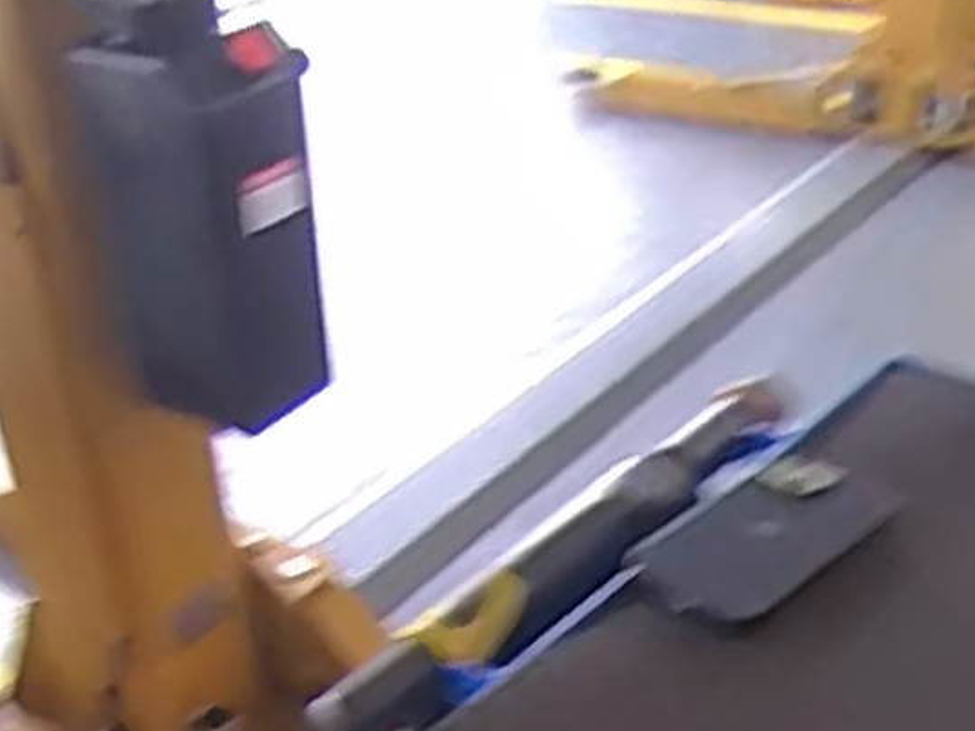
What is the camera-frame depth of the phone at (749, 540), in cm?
71.6
